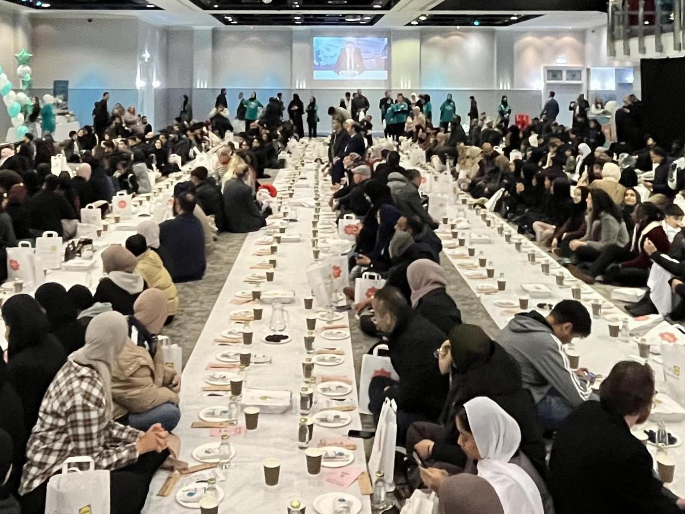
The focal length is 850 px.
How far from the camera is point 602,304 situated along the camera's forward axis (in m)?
6.50

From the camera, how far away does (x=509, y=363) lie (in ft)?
11.8

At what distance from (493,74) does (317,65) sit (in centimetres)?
659

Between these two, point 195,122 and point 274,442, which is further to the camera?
point 195,122

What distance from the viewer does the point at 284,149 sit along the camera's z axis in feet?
73.2

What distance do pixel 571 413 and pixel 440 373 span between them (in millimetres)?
931

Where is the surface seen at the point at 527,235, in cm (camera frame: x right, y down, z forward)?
(240, -34, 1141)

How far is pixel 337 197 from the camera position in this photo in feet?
39.3

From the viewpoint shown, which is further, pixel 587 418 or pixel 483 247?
pixel 483 247

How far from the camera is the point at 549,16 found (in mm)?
28097

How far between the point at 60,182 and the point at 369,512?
765cm

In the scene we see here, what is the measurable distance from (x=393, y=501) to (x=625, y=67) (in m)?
28.2

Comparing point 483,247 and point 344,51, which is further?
point 344,51

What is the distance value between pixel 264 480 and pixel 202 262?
16.0ft

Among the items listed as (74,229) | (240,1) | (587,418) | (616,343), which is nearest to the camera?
(587,418)

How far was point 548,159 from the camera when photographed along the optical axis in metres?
13.8

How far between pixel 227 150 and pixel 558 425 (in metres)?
10.7

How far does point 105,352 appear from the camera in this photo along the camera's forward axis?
399 centimetres

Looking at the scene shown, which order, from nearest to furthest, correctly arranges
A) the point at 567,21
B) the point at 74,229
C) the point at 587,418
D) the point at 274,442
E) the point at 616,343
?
the point at 587,418, the point at 274,442, the point at 616,343, the point at 74,229, the point at 567,21

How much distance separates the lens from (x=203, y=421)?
461 cm

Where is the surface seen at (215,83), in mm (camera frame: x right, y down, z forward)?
(-4932, -6720, 31881)

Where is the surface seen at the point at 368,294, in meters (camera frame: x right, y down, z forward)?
(0.19, 0.27, 6.69)

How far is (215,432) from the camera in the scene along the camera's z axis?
15.0 feet
